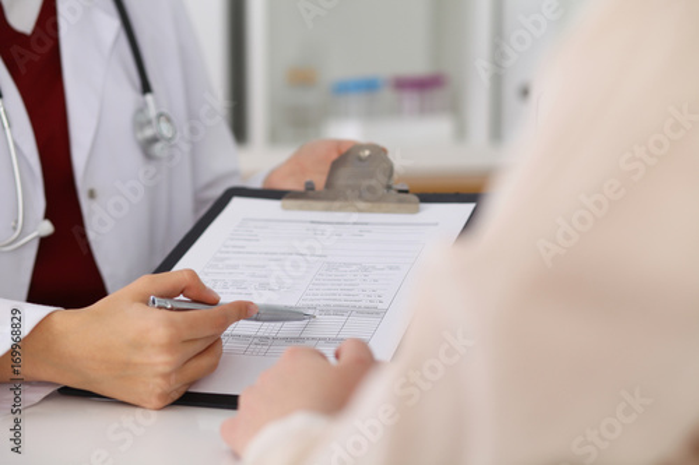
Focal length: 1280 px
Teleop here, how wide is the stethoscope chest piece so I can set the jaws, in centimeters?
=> 3.8
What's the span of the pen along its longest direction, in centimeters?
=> 12.4
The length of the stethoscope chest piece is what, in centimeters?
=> 6.2
